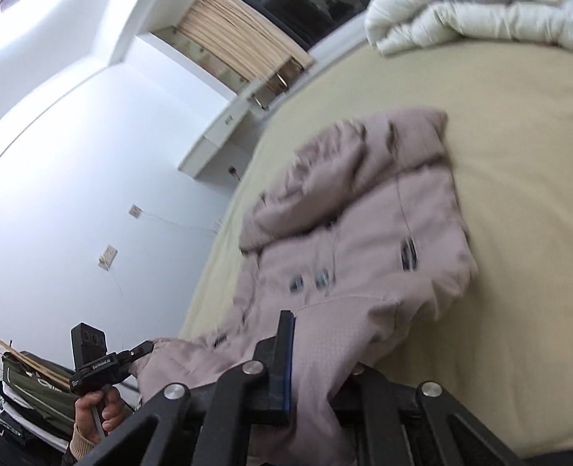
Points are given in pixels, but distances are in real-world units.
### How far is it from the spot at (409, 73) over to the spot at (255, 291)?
approx 73cm

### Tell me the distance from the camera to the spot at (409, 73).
59cm or so.

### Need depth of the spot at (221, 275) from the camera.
Close to 69cm.

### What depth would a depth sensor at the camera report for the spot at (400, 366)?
It's roughly 21cm from the lens.

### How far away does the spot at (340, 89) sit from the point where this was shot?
The spot at (340, 89) sits about 93cm away.

